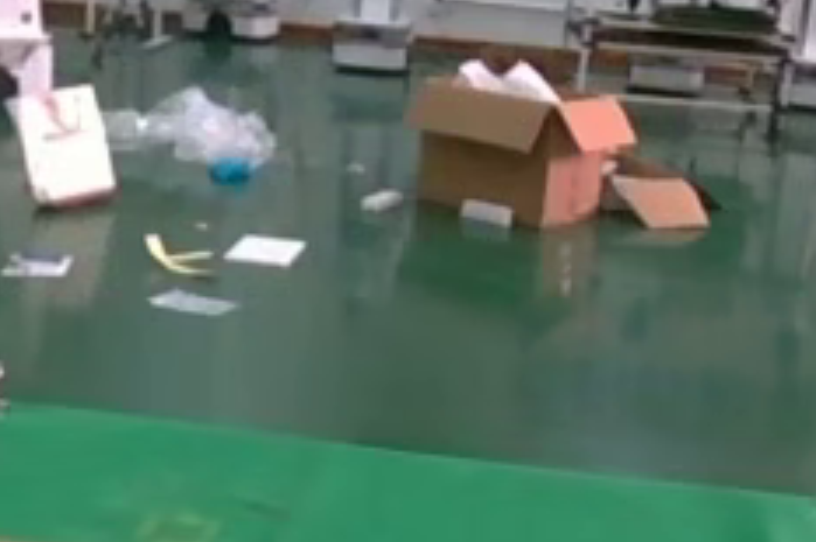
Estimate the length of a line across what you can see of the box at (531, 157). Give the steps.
Actual size ≈ 62.8 cm
Endpoints: (422, 145), (599, 165)
Apparent size = √((599 - 422)² + (165 - 145)²) = 178 px
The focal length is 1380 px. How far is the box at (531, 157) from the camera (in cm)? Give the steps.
Depth = focal length × actual size / apparent size = 1380 × 62.8 / 178 = 486.9 cm
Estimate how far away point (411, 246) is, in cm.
427.8
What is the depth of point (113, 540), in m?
0.74
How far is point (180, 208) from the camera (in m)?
4.40
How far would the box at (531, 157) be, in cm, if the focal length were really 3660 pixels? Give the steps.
Depth = focal length × actual size / apparent size = 3660 × 62.8 / 178 = 1291.3 cm
